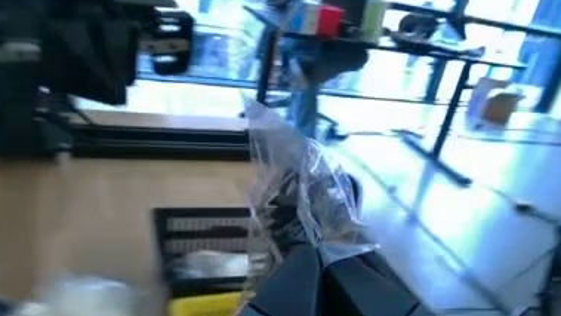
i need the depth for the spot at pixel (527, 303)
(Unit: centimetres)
roughly 200.1 cm
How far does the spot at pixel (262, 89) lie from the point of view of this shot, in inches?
roughly 103.5 in
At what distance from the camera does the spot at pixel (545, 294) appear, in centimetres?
roughly 156.1 cm
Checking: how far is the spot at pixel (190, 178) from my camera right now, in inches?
roughly 25.4 in
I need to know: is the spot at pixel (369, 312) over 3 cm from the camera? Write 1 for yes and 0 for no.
1
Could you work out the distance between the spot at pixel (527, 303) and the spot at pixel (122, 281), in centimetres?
roughly 203.1 cm
